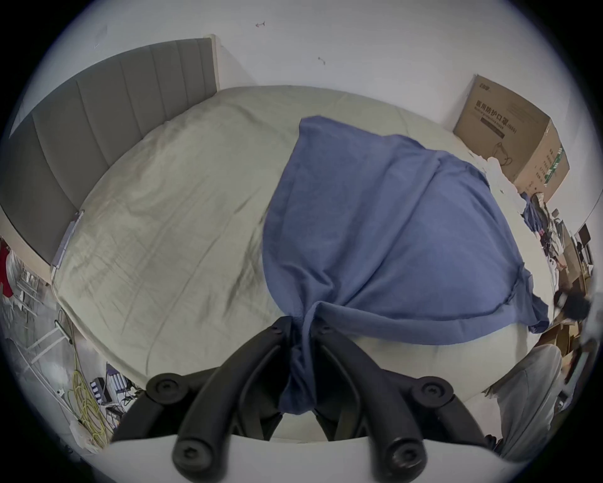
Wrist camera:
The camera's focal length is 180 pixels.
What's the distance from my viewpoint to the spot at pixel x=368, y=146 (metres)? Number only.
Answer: 0.309
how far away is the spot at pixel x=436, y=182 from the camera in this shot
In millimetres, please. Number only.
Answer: 273
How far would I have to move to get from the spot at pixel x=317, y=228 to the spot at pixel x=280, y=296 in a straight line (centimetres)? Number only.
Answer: 8.8
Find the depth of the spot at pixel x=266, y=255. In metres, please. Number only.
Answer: 0.177
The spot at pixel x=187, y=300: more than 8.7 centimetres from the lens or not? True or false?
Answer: True
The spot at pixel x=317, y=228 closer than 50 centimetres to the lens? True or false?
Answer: True
